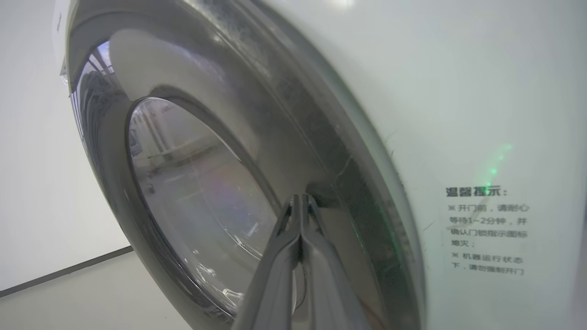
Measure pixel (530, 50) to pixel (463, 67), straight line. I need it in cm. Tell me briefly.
The distance of pixel (530, 50) from pixel (463, 67) is about 2.2 cm.
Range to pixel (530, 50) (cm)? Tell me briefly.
In this image, the depth of pixel (530, 50) is roughly 7.7 cm.
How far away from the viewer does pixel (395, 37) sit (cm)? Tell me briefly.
The z-distance from the camera to pixel (395, 37) is 9.9 cm.
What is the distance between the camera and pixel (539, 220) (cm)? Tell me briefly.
Pixel (539, 220) sits 9.7 cm from the camera.
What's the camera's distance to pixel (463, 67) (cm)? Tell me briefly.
The z-distance from the camera to pixel (463, 67) is 9.1 cm.
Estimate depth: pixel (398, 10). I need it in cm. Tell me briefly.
Pixel (398, 10) lies at roughly 9.5 cm from the camera.
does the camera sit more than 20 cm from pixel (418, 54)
No.
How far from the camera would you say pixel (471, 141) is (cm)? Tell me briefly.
The distance from the camera to pixel (471, 141) is 9.9 cm.
